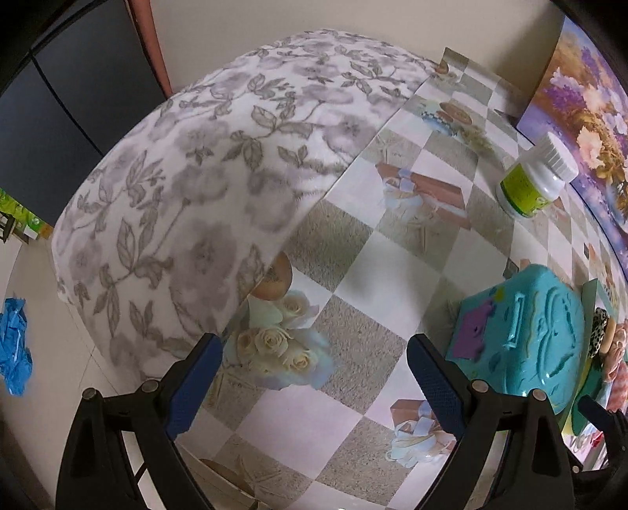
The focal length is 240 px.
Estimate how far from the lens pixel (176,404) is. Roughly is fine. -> 6 centimetres
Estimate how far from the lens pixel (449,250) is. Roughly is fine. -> 18 centimetres
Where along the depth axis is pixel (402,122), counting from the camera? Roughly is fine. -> 23 centimetres
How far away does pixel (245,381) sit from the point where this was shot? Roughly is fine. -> 15 centimetres
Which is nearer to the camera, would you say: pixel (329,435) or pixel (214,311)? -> pixel (329,435)
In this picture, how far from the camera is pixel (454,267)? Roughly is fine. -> 18 centimetres
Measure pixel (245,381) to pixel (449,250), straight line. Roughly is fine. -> 19 centimetres
